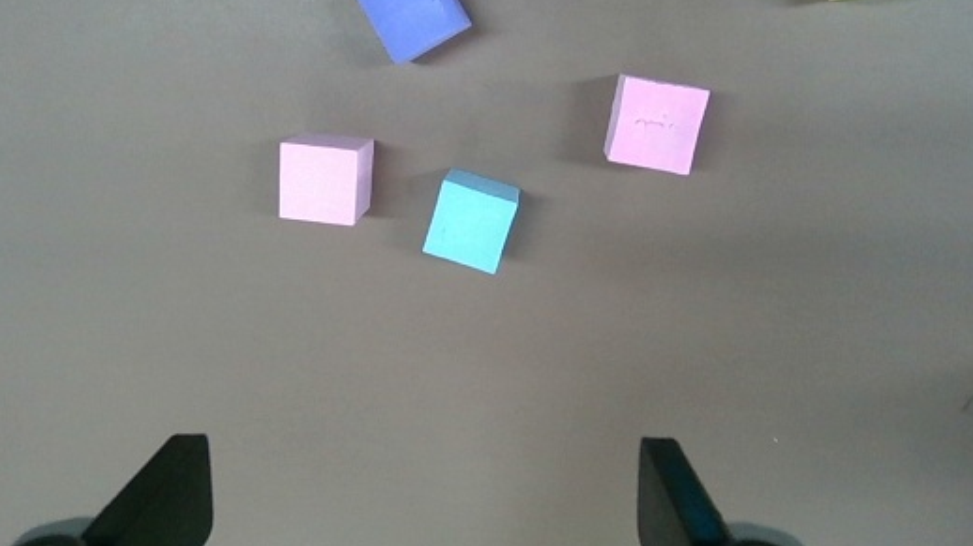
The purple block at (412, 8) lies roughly 41.9 cm from the fingertips.
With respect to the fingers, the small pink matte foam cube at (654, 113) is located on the right.
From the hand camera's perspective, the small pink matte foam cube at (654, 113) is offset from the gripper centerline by 9.6 cm up.
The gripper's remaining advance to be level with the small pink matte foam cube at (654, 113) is 37.5 cm.
